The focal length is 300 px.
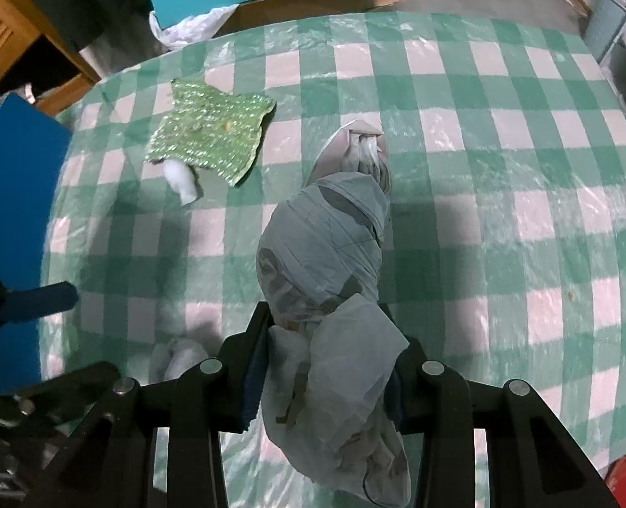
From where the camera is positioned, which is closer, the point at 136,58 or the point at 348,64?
the point at 348,64

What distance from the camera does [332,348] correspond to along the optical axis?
0.08 meters

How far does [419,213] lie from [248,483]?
0.21 meters

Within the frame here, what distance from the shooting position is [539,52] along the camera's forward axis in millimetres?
162

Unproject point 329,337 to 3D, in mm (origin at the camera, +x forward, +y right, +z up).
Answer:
(79, 5, -23)

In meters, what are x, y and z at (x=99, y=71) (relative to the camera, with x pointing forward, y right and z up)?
(0.515, -0.566, 0.465)

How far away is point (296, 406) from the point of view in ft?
0.29

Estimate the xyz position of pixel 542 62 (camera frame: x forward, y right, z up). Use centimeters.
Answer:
(16.3, 20.4, 16.7)

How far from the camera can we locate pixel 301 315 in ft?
0.29

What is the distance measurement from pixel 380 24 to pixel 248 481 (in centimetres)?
36.2

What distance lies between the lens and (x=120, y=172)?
22.8 cm

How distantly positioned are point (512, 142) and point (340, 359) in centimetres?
20.2

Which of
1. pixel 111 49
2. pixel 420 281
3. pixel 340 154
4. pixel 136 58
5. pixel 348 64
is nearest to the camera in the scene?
pixel 340 154

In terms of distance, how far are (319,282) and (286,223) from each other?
0.02 metres

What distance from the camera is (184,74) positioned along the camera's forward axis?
227mm

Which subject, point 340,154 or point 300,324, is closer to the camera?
point 300,324

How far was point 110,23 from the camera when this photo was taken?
0.36 meters

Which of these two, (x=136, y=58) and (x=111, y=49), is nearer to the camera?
(x=111, y=49)

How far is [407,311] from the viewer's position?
0.568 ft

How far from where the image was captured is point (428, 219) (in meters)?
0.18

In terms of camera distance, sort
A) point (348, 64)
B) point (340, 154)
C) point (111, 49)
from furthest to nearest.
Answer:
point (111, 49) → point (348, 64) → point (340, 154)

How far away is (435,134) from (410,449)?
0.21 m

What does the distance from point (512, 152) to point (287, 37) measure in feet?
0.68
